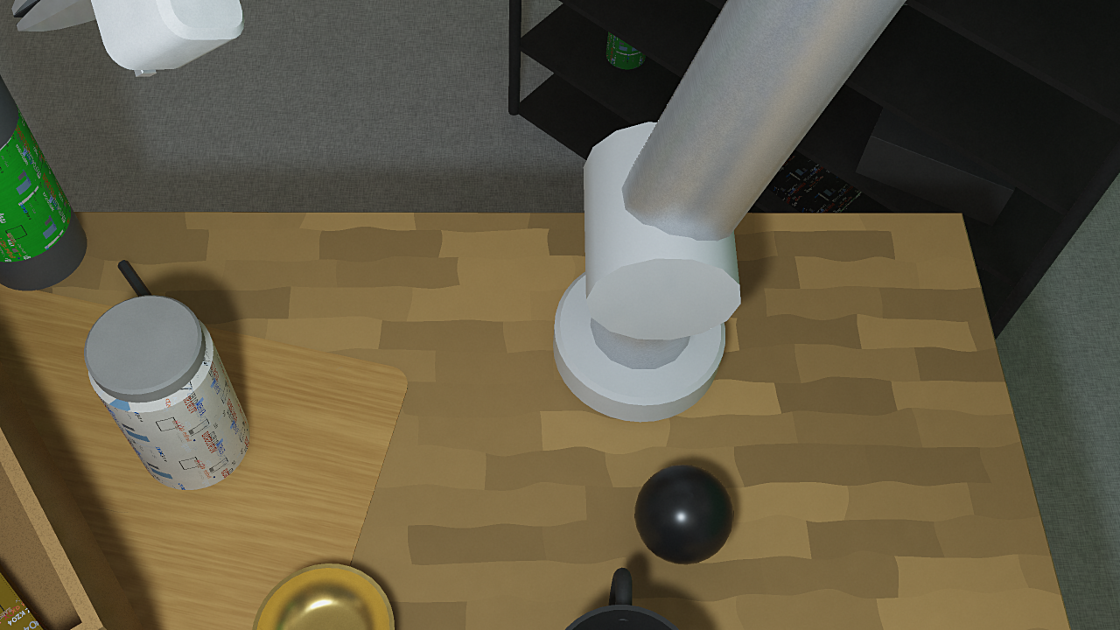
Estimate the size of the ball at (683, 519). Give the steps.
Real size ≈ 6.4 cm
Opposite edges: (683, 465), (683, 563)
Apparent size = 563 - 465 = 98 px
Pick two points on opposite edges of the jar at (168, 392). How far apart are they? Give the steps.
Real size ≈ 7.3 cm
Opposite edges: (118, 425), (220, 359)
Apparent size = sqrt((220 - 118)^2 + (425 - 359)^2) = 121 px
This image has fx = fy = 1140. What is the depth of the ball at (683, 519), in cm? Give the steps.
Distance = focal length * real size / apparent size = 1140 * 6.4 / 98 = 74.4 cm
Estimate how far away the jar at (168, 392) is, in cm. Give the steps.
Distance = focal length * real size / apparent size = 1140 * 7.3 / 121 = 68.8 cm
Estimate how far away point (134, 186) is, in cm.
181.7
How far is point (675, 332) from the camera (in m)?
0.750
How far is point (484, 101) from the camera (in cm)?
194.2
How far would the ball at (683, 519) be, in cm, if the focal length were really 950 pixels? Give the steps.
Distance = focal length * real size / apparent size = 950 * 6.4 / 98 = 62.0 cm
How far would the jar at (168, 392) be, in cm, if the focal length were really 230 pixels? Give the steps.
Distance = focal length * real size / apparent size = 230 * 7.3 / 121 = 13.9 cm
